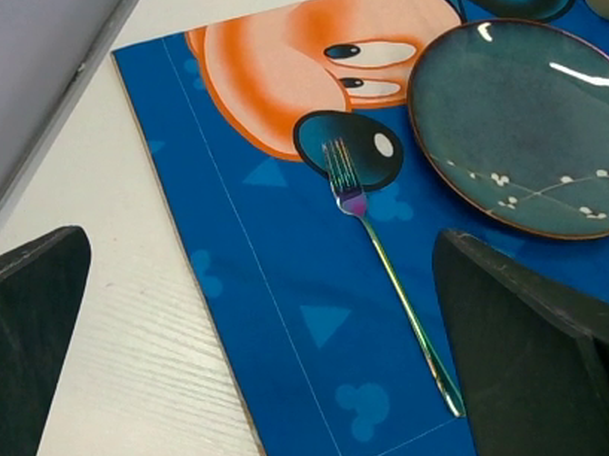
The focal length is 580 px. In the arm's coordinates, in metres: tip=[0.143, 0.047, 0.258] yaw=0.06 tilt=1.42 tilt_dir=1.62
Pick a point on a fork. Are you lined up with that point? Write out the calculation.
Fork: at (343, 178)
Going straight down, the gripper lands at: (241, 402)
Offset right in the picture ≈ 0.071 m
Offset up in the picture ≈ 0.164 m
Picture right, in the arm's axes = (cos(yaw), sin(yaw)) = (cos(0.06), sin(0.06)) = (0.998, 0.060)
Picture up, in the arm's axes = (-sin(yaw), cos(yaw)) = (-0.060, 0.998)
Move = offset right · picture right + offset up · picture up = 0.071 · (0.998, 0.060) + 0.164 · (-0.060, 0.998) = (0.061, 0.168) m
Goal = tip + move = (0.143, 0.047) + (0.061, 0.168) = (0.204, 0.215) m
Length of the move = √(0.061² + 0.168²) = 0.179 m
Lined up (within 0.02 m)? 0.179 ≥ 0.02, so no
